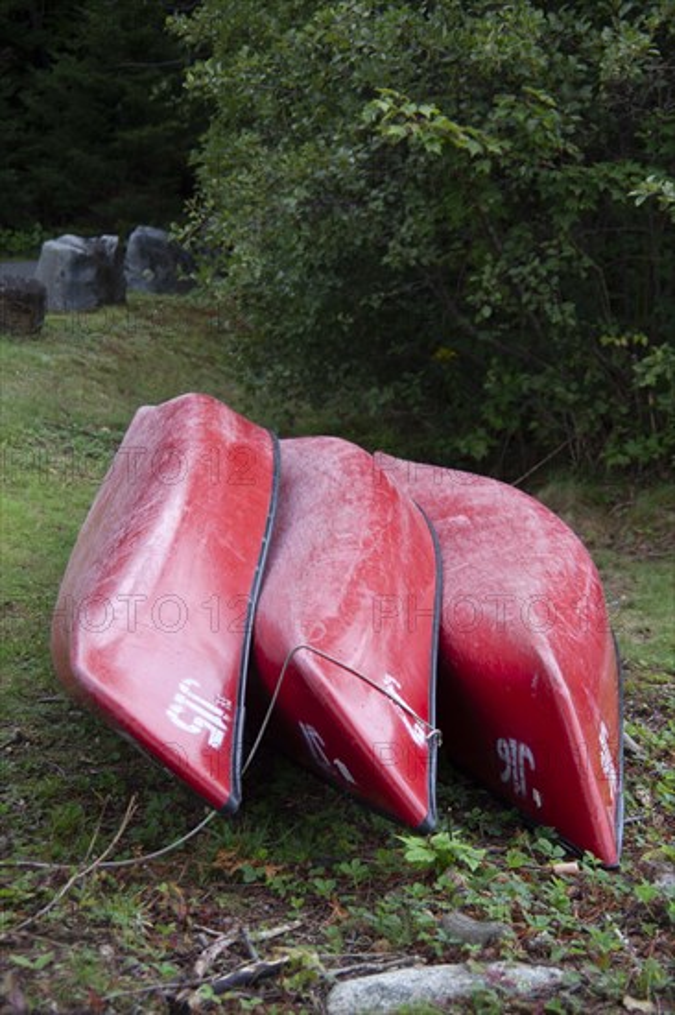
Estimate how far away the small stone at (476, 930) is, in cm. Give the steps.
Edge pixels: (441, 920), (509, 937)
Physical size ≈ 16.8 cm
Apparent size = √((509 - 441)² + (937 - 920)²) = 70 px
Focal length ≈ 1170 px
Distance = focal length · physical size / apparent size = 1170 · 16.8 / 70 = 280.8 cm
